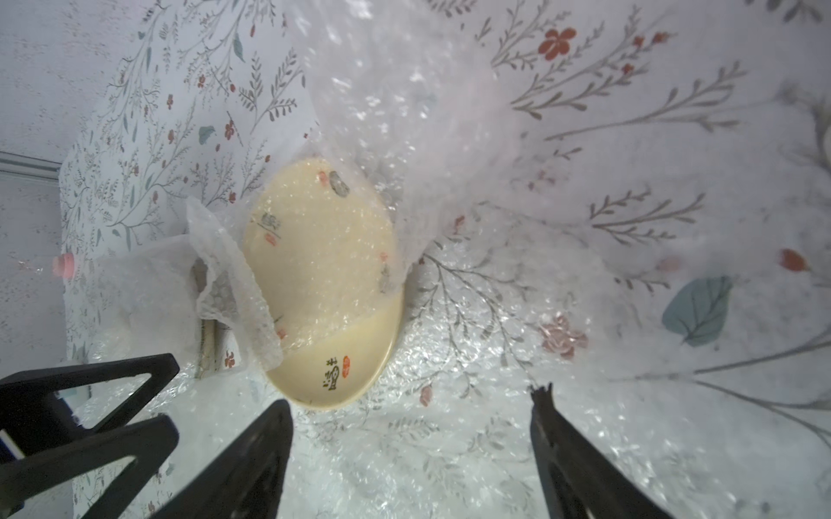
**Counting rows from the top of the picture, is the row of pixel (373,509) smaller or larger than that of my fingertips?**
Larger

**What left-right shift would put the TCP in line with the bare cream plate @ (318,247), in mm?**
Left 69 millimetres

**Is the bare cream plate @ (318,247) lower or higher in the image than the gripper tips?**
Higher

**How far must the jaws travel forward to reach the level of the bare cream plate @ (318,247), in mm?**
125 millimetres

